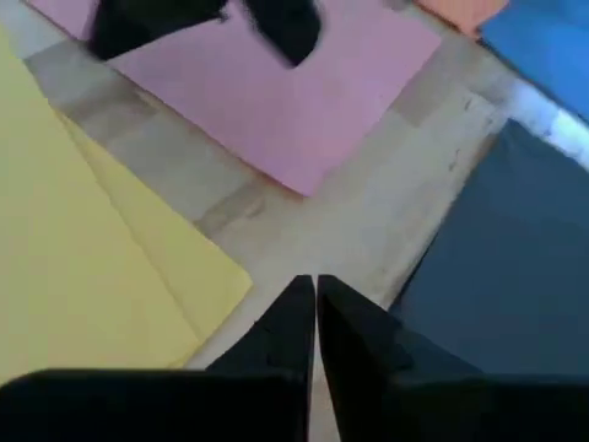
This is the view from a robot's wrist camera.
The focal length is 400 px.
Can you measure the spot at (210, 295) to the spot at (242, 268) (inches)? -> 0.9 inches
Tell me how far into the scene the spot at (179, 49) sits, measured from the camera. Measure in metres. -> 0.284 metres
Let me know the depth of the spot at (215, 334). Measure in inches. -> 7.9 inches
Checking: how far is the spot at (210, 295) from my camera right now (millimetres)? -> 209 millimetres
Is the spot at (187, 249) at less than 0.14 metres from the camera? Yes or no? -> no
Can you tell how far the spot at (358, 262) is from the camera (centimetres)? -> 24.5 centimetres
